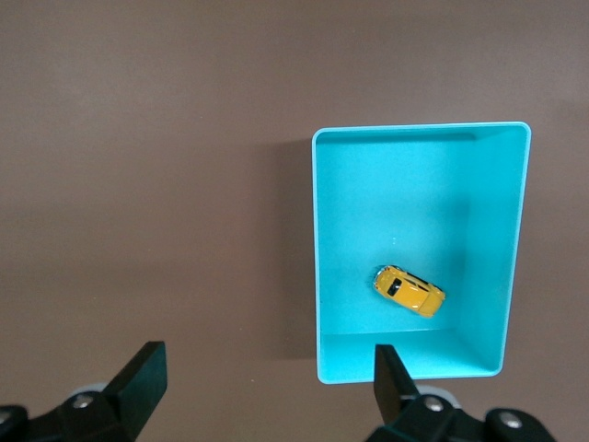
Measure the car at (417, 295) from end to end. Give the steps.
Real span ≈ 9.9 cm
Edges: (377, 275), (439, 306)
Span in the image = √((439 - 377)² + (306 - 275)²) = 69 px
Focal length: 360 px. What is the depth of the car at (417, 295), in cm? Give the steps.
Depth = focal length × real span / span in the image = 360 × 9.9 / 69 = 51.7 cm
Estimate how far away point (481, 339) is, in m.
0.487
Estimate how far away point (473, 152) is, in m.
0.492
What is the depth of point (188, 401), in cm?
57.3
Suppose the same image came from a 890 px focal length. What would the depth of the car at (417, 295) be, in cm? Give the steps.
Depth = focal length × real span / span in the image = 890 × 9.9 / 69 = 127.7 cm
